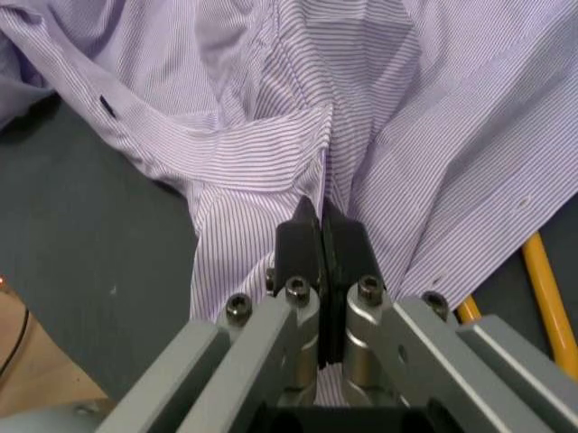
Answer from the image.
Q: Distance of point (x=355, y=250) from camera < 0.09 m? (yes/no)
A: No.
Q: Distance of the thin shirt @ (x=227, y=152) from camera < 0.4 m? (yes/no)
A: Yes.
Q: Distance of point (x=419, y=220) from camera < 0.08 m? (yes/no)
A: No.
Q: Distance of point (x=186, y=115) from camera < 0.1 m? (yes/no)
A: No.
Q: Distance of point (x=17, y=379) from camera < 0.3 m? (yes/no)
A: No.
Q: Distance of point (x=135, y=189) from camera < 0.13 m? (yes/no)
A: No.
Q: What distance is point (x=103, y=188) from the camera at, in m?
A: 0.277 m.
